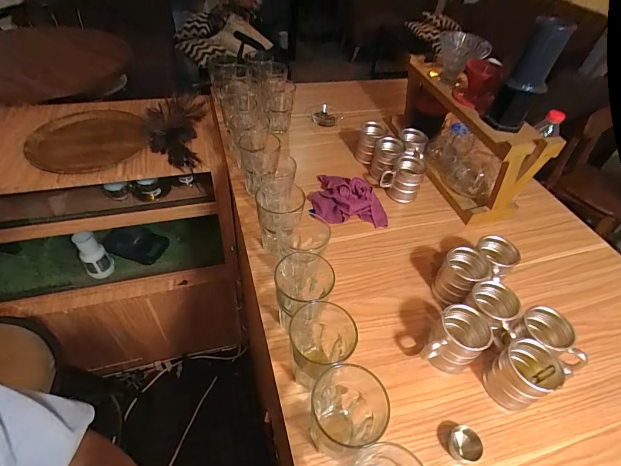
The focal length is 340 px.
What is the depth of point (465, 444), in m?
0.45
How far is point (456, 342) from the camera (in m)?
0.50
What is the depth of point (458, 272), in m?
0.59
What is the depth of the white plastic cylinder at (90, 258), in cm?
111.3
